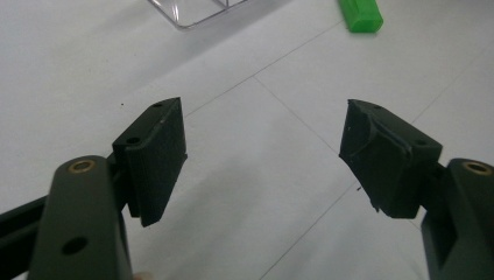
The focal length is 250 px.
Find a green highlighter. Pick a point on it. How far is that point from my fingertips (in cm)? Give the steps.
Where the fingertips would meet: pixel (258, 129), depth: about 10.8 cm
Green highlighter: pixel (364, 20), depth: about 19.1 cm
Forward = object depth - fingertip depth = 19.1 - 10.8 = 8.3 cm
Right of the fingertips: about 8.4 cm
Down from the fingertips: about -8.7 cm
Straight-line distance = sqrt(forward^2 + right^2 + down^2) = sqrt(8.3^2 + 8.4^2 + (-8.7)^2) = 14.7 cm
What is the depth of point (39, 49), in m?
0.172
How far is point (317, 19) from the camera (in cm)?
20.5
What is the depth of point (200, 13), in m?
0.200
